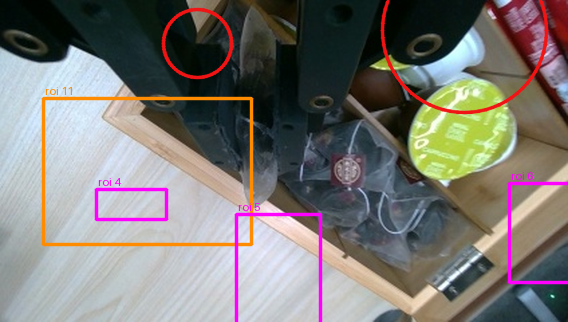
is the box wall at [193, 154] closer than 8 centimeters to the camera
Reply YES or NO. NO.
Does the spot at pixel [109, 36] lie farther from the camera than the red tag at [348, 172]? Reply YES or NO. NO.
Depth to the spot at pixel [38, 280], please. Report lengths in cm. Around 24 centimeters.
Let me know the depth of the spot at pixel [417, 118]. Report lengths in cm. Close to 14 centimeters.
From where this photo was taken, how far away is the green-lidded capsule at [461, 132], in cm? Roughly 14 centimeters from the viewpoint.
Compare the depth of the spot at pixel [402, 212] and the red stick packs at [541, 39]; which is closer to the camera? The red stick packs at [541, 39] is closer.
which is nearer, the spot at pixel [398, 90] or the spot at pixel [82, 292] The spot at pixel [398, 90] is nearer the lens.
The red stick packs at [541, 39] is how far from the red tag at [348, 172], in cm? It's about 12 centimeters.
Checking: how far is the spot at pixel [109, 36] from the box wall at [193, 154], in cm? roughly 9 centimeters
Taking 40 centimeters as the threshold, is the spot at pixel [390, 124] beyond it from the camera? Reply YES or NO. NO.
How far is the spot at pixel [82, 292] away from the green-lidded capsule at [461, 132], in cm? roughly 31 centimeters
